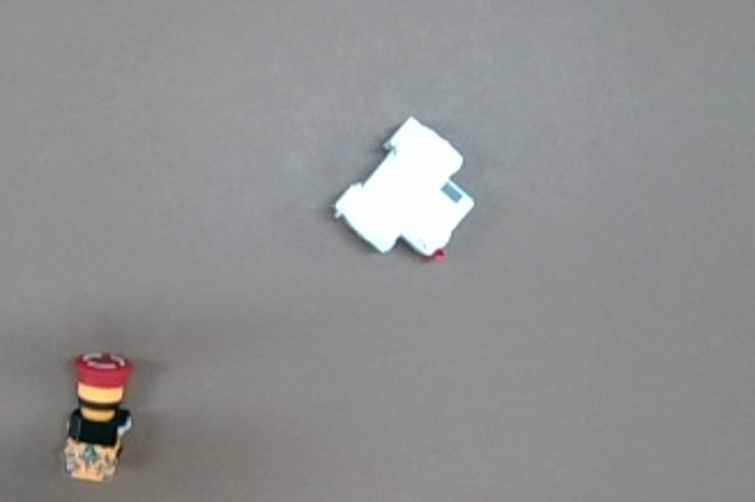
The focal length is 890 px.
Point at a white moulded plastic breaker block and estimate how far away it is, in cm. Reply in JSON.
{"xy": [408, 201], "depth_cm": 55.6}
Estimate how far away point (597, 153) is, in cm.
58.5
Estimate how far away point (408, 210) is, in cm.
55.6
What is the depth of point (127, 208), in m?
0.59
